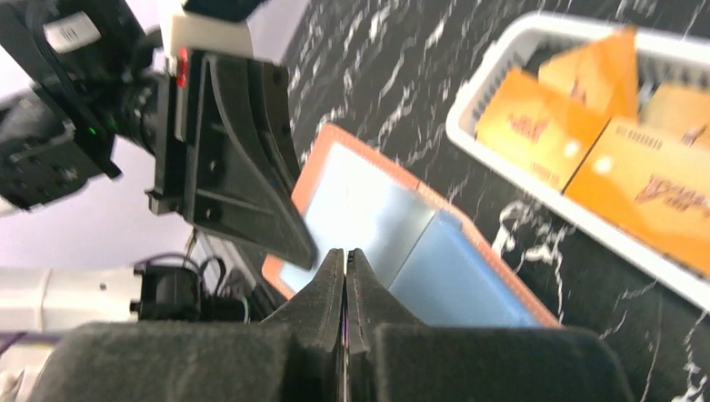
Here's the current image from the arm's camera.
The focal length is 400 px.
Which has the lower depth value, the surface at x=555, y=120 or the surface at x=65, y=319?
The surface at x=555, y=120.

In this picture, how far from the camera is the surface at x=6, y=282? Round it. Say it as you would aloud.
Fifteen inches.

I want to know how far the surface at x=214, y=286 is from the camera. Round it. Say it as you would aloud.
Twenty-five inches.

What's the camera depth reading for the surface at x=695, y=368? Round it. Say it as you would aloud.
Eight inches.

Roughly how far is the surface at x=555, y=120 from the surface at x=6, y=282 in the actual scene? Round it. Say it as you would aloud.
Twenty inches.

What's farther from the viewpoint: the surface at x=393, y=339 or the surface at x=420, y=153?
The surface at x=420, y=153.

